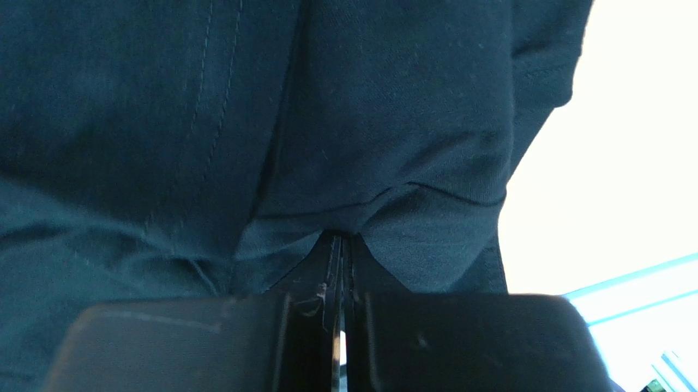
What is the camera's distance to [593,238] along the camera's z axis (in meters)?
0.24

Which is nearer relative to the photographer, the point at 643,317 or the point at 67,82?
the point at 67,82

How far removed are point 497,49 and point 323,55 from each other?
0.199ft

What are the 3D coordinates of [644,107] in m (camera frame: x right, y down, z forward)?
(0.145, -0.042, 0.168)

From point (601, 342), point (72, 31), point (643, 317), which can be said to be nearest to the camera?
point (72, 31)

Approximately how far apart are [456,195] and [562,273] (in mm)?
184

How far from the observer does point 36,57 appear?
0.340 ft

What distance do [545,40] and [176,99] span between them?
13.3 centimetres

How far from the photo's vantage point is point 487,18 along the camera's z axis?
116 millimetres

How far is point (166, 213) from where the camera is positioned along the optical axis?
13.5 cm

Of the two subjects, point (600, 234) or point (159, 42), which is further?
point (600, 234)

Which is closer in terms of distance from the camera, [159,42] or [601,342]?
[159,42]

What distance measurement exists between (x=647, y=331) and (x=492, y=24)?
0.48m

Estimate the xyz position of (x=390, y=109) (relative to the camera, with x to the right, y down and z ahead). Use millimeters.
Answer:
(16, -30, 125)

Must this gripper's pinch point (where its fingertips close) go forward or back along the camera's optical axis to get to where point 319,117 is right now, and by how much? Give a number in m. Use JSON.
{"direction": "back", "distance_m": 0.024}

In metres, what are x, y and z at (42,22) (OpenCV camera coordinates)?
(-0.086, -0.049, 0.099)

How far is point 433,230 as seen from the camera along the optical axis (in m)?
0.15

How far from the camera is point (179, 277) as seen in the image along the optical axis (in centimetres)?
15.8

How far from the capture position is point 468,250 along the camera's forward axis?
0.16 meters

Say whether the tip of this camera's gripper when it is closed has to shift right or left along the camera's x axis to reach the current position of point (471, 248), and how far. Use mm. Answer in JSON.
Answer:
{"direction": "right", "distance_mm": 60}

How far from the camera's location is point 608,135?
17.7 cm

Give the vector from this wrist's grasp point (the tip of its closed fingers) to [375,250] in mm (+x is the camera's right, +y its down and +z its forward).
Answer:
(14, 7, 2)

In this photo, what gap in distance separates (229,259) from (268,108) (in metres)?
0.07

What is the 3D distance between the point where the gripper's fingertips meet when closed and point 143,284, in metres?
0.09

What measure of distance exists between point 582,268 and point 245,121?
27.6 centimetres

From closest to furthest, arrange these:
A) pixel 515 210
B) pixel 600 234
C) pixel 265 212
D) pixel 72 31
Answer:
pixel 72 31 → pixel 265 212 → pixel 515 210 → pixel 600 234

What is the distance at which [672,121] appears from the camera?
17.8cm
